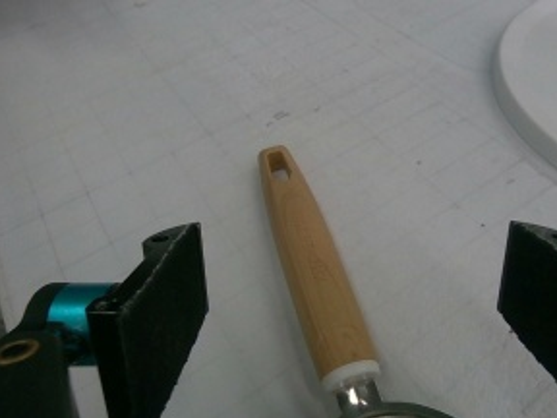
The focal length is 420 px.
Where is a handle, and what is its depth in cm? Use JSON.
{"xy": [335, 333], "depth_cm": 14.3}
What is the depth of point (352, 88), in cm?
25.2
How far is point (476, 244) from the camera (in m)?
0.182
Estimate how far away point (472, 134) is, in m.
0.222
